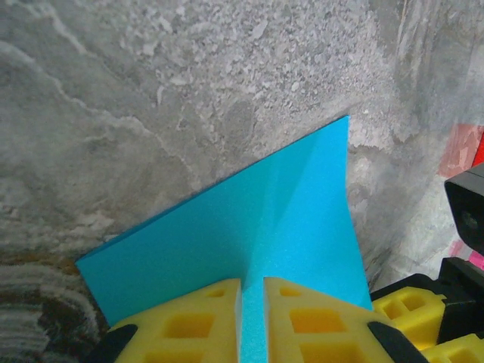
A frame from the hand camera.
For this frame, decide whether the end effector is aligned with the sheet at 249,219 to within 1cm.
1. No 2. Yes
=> 1
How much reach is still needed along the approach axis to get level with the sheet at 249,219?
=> 5mm
